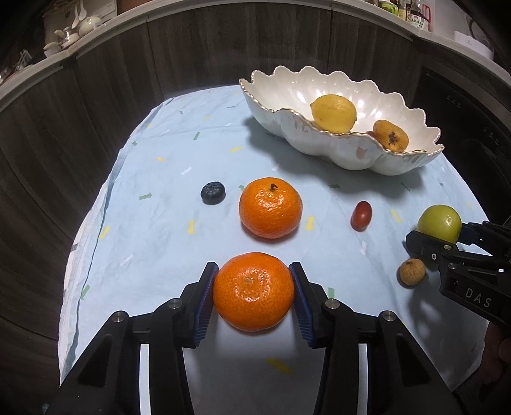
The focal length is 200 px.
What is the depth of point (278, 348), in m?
0.10
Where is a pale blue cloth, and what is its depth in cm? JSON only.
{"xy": [141, 247], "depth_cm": 14.1}
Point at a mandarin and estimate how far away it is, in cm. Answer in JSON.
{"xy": [254, 287], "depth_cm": 8.9}
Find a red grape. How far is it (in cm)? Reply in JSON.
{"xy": [362, 214], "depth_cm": 14.4}
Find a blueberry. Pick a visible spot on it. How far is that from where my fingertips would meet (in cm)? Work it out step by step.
Where the fingertips would meet: at (252, 268), depth ~ 13.1 cm
Blueberry: at (213, 192), depth ~ 16.4 cm
Forward = object depth - fingertip depth = 16.4 - 13.1 = 3.3 cm
Right of the fingertips ~ -3.3 cm
Down from the fingertips ~ -5.6 cm
Distance = sqrt(forward**2 + right**2 + down**2) = sqrt(3.3**2 + (-3.3)**2 + (-5.6)**2) = 7.3 cm
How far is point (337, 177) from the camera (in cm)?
18.6
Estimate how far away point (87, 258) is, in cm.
13.1
